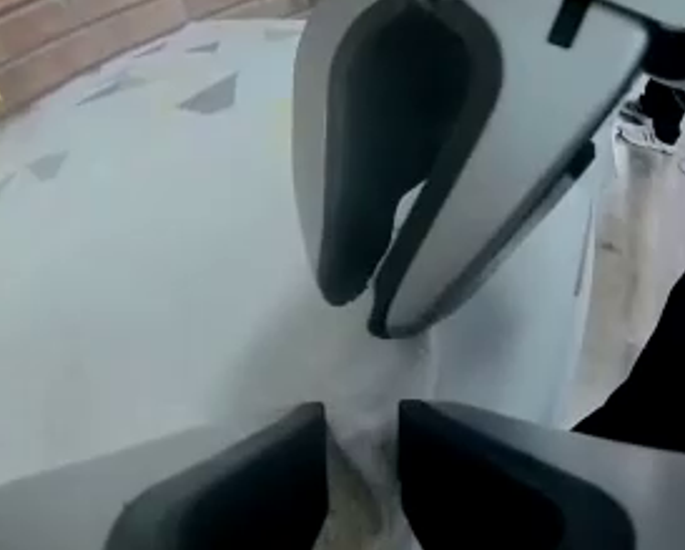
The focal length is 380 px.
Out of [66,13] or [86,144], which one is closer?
[86,144]

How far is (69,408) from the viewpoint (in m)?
0.136

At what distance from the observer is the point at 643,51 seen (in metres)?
0.063

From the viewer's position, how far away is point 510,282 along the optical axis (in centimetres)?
15.0

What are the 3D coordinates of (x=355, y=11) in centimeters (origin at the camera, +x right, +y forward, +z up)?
(0.3, 10.5, 8.5)

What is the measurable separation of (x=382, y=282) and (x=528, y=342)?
0.211 ft

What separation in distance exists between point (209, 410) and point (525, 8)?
162 millimetres

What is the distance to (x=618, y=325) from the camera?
970 millimetres

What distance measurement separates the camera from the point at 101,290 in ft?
0.578

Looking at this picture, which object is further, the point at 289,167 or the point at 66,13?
the point at 66,13

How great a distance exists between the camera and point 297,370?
13.9 centimetres

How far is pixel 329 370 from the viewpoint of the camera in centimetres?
13.8

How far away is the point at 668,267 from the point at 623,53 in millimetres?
1449

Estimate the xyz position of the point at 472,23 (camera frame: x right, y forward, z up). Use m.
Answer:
(0.036, 0.087, 0.069)

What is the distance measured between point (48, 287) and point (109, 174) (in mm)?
106

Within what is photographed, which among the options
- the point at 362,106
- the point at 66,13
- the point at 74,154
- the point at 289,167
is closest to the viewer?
the point at 362,106

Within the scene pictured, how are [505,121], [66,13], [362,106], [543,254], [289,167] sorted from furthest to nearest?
[66,13], [289,167], [543,254], [362,106], [505,121]

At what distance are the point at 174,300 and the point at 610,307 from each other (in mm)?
1232

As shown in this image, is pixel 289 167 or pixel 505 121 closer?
pixel 505 121

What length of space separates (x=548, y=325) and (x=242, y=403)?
0.389 feet

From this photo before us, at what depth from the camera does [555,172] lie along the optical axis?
0.085 meters

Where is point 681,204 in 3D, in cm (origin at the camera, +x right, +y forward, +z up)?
(141.8, 122.7, 25.1)

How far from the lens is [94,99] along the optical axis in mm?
367
